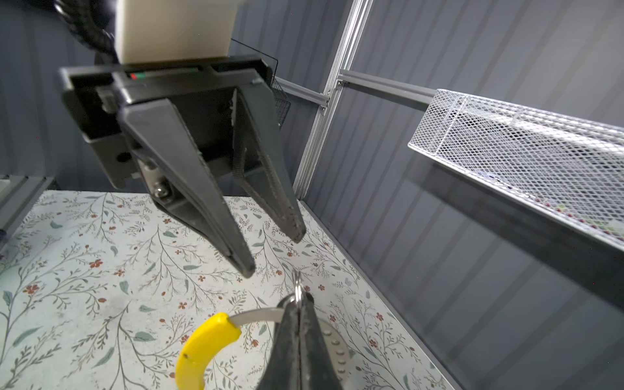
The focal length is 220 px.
<question>Now determine: pixel (152, 330) or pixel (117, 195), which is farther from the camera?
A. pixel (152, 330)
B. pixel (117, 195)</question>
<answer>B.</answer>
<question>How far off is pixel (274, 25) from whoever took this picture?
A. 133.2 centimeters
B. 62.7 centimeters</question>
<answer>B.</answer>
<question>please estimate depth for pixel (472, 36)
A. 89.2 centimeters
B. 46.0 centimeters
C. 23.7 centimeters
D. 173.2 centimeters</question>
<answer>B.</answer>
<question>What's the camera's distance to pixel (360, 237)?
A. 288.5 centimeters
B. 68.5 centimeters
C. 33.4 centimeters
D. 140.6 centimeters</question>
<answer>B.</answer>
<question>From the camera's point of view, is pixel (317, 286) or pixel (307, 156) farther away?
A. pixel (307, 156)
B. pixel (317, 286)</question>
<answer>A.</answer>
<question>Distance, pixel (360, 237) to pixel (472, 36)?
A. 232.0 centimeters
B. 52.5 centimeters
C. 25.0 centimeters
D. 110.4 centimeters</question>
<answer>B.</answer>
